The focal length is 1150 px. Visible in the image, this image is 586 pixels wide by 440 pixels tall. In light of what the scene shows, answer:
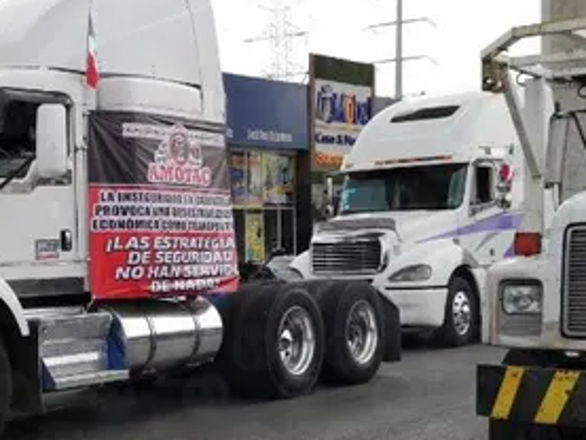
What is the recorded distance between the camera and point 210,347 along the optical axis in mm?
10136

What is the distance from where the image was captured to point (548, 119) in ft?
22.8

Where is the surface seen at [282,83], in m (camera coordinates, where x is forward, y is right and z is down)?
(26.59, -0.26, -3.12)

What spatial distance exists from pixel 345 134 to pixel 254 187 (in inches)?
141

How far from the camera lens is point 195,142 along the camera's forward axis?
10.1 meters

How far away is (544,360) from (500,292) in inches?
16.3

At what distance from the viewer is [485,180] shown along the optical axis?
53.2 feet

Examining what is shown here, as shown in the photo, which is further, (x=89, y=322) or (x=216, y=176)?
(x=216, y=176)

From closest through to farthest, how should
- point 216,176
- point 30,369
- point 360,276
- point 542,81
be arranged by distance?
point 542,81 → point 30,369 → point 216,176 → point 360,276

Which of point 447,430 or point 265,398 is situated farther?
point 265,398

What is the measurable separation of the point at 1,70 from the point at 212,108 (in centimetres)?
243

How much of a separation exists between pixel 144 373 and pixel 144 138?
77.7 inches

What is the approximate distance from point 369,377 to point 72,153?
428 centimetres

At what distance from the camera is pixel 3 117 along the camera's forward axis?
8.45 metres

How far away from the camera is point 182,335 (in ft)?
32.2

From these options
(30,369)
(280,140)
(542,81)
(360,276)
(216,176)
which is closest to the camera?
(542,81)

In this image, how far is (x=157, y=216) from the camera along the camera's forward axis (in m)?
9.69

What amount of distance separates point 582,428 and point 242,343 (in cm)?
515

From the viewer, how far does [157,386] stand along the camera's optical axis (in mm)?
11470

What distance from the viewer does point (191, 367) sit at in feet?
34.4

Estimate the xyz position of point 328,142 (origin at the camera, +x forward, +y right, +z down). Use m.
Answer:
(28.09, 0.85, -1.86)

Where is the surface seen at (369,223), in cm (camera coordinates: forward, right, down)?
(1581, 103, 5)

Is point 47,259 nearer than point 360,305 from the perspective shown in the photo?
Yes
